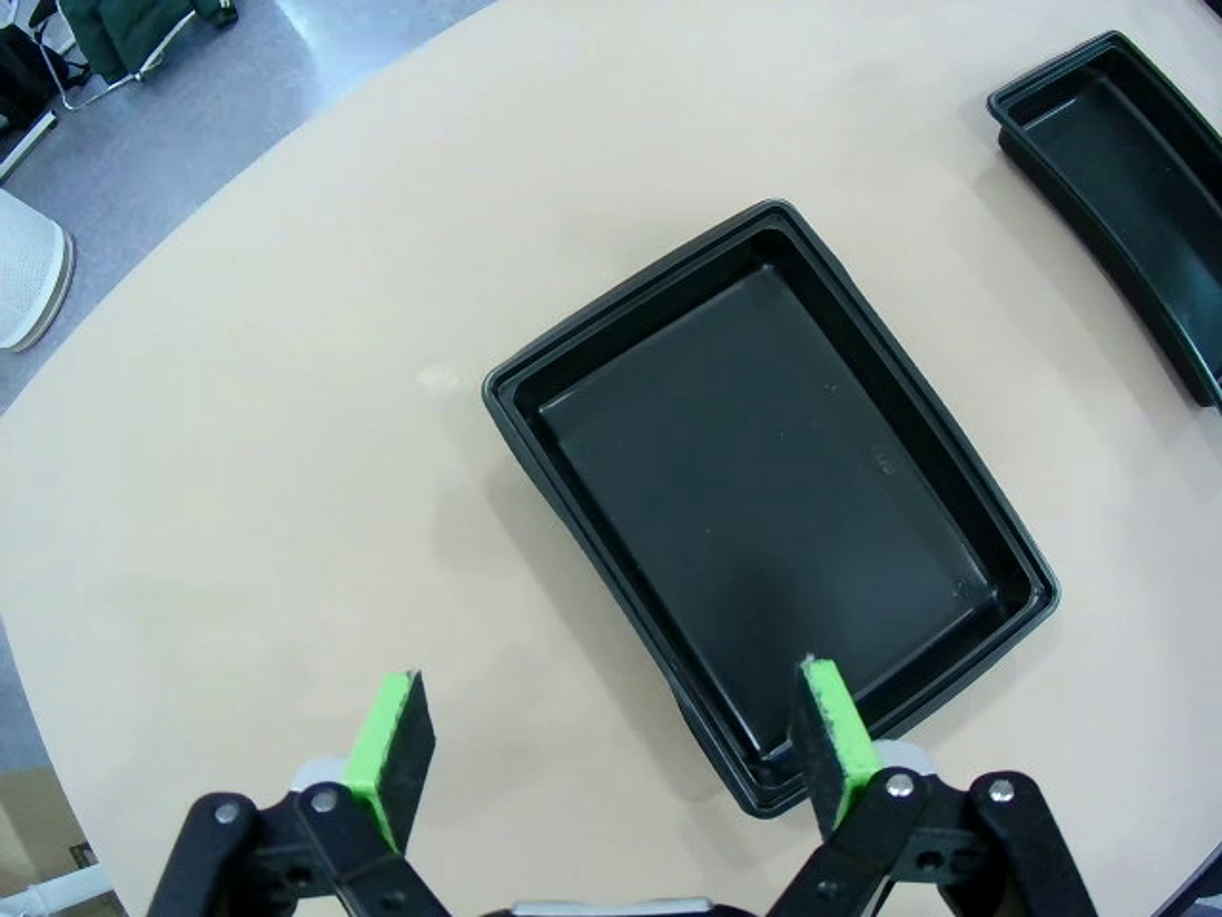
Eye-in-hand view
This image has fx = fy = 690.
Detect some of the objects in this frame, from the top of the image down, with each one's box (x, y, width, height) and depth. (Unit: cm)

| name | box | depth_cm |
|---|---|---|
| black plastic tray | [987, 32, 235, 375] | 26.7 |
| black plastic tray | [485, 203, 573, 613] | 25.8 |

